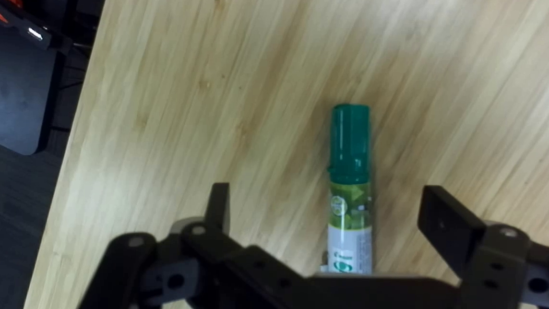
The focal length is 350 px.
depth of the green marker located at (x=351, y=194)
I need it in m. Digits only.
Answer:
0.156
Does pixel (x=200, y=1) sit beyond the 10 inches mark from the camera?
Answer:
no
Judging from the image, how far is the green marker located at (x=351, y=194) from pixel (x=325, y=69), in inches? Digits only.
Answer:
2.3
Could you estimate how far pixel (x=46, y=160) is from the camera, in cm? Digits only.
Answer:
123.3
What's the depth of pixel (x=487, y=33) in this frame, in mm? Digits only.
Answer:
153
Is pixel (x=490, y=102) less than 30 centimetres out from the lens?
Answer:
yes
